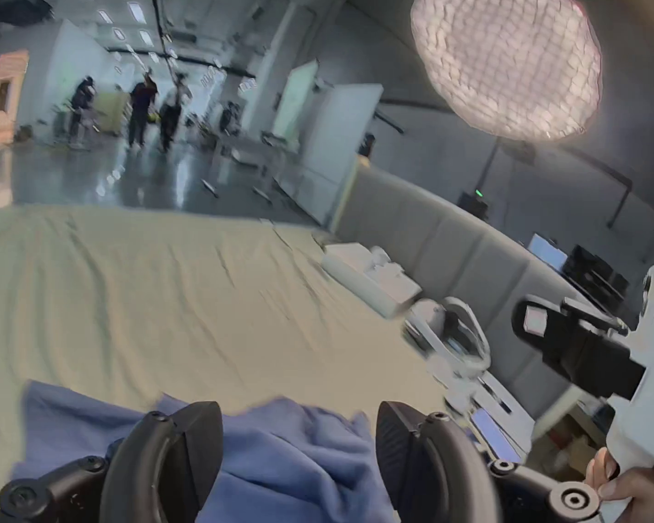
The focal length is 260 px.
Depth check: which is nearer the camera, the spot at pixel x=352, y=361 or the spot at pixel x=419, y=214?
the spot at pixel x=352, y=361
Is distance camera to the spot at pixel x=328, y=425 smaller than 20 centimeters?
no
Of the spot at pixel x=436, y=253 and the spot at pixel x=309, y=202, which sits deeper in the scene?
the spot at pixel x=309, y=202
